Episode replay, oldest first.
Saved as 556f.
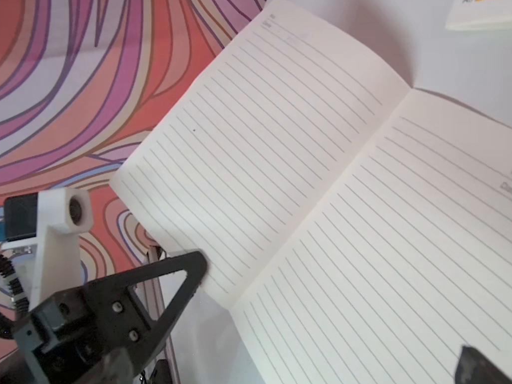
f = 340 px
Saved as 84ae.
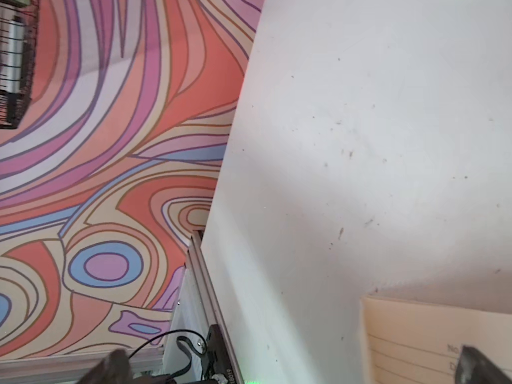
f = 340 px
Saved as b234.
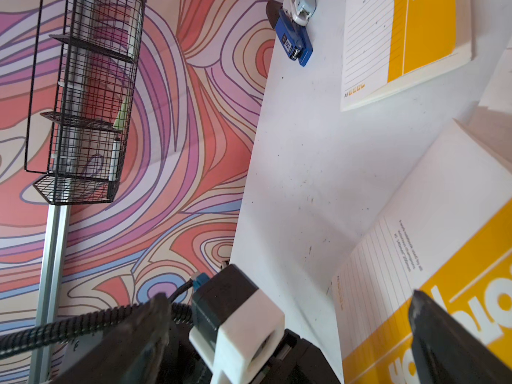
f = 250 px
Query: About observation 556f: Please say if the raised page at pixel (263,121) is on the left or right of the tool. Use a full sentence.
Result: With the gripper as reference, the raised page at pixel (263,121) sits to the left.
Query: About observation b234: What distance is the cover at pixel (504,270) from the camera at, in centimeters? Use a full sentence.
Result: The cover at pixel (504,270) lies at roughly 11.5 cm from the camera.
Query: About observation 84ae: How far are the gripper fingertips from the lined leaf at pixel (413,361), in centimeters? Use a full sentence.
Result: The straight-line distance between the gripper tips and the lined leaf at pixel (413,361) is 15.1 cm.
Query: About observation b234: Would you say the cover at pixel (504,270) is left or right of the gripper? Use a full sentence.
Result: To reach the cover at pixel (504,270), the hand has to go right.
